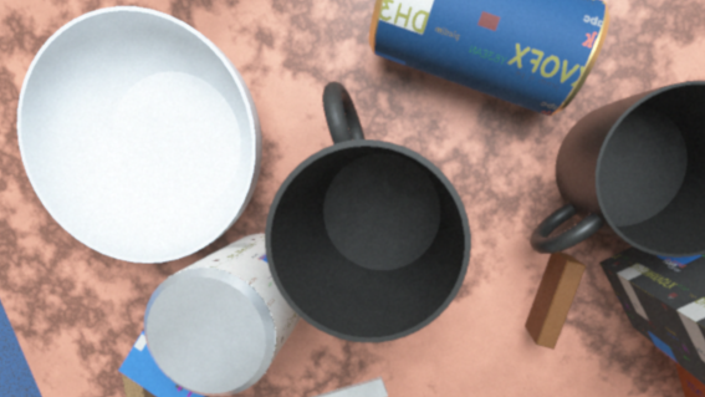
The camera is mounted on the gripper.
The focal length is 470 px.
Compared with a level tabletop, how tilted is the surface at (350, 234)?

about 0°

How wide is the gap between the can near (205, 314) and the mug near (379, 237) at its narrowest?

about 1.6 centimeters

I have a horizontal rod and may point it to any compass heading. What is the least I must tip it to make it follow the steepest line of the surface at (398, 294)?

about 87°

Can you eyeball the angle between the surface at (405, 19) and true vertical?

about 62°

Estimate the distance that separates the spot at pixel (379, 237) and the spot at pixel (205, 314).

about 13.5 centimeters

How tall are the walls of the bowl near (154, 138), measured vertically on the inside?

about 5.2 centimeters

